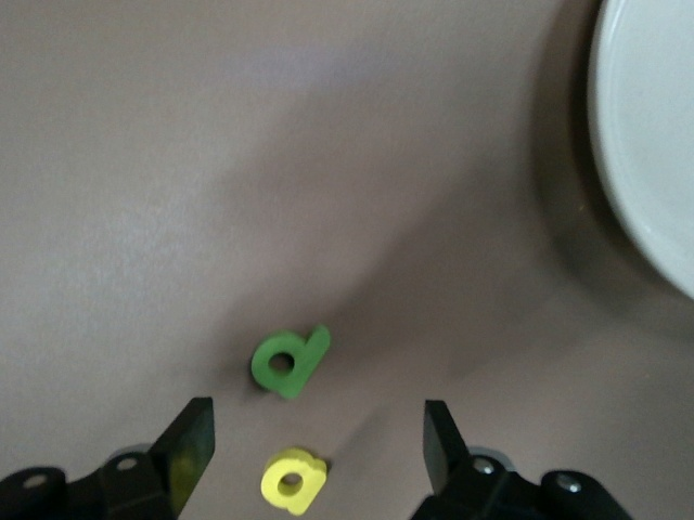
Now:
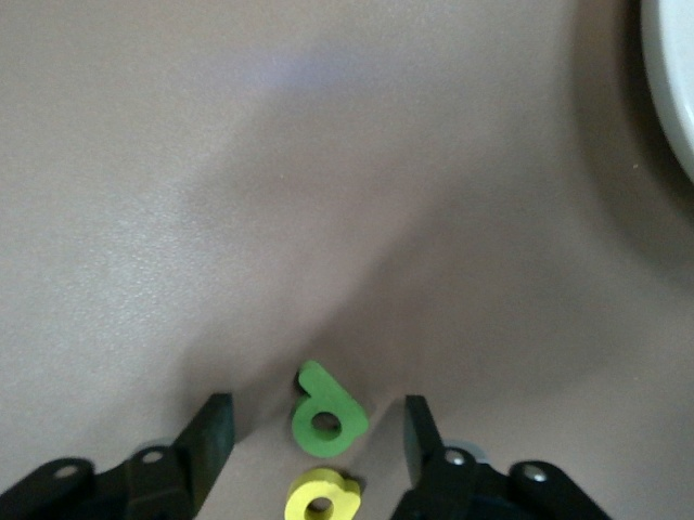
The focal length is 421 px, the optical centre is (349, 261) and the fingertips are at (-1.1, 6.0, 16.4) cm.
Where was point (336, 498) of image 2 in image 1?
[305, 474]
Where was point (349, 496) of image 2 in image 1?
[317, 473]
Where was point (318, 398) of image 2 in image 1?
[304, 377]
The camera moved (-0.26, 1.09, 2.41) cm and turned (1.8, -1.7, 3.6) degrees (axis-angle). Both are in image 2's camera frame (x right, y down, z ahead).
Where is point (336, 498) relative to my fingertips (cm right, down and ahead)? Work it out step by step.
Match in image 1: (305, 474)
Lens distortion: small
With the camera's turn undone = (305, 474) rotated by (-1.8, 1.7, -3.6) degrees = (331, 492)
Disparity in y = 492 - 498 = -6 px, too small to triangulate
Depth ≈ 15.3 cm
Right of the camera = (x - centre x) × depth / focal length = (336 - 349) × 15.3 / 421 = -0.5 cm
Down from the camera = (y - centre y) × depth / focal length = (498 - 261) × 15.3 / 421 = 8.6 cm
From the fingertips = (right, down, depth) - fingertips = (-0.5, 8.6, 15.3) - (-1.1, 6.0, 16.4) = (0.6, 2.6, -1.1) cm
Would the fingertips close on that exact spot? no
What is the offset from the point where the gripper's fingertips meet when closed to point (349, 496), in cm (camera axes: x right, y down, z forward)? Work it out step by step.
Match in image 1: (317, 473)
Lens distortion: small
With the camera's turn undone = (317, 473) rotated by (-1.8, 1.7, -3.6) degrees = (343, 491)
Disparity in x = 343 - 349 = -6 px, too small to triangulate
Depth ≈ 15.4 cm
Right of the camera = (x - centre x) × depth / focal length = (349 - 349) × 15.4 / 421 = 0.0 cm
Down from the camera = (y - centre y) × depth / focal length = (496 - 261) × 15.4 / 421 = 8.6 cm
From the fingertips = (right, down, depth) - fingertips = (0.0, 8.6, 15.4) - (-1.1, 6.0, 16.4) = (1.1, 2.6, -1.0) cm
Would the fingertips close on that exact spot? no
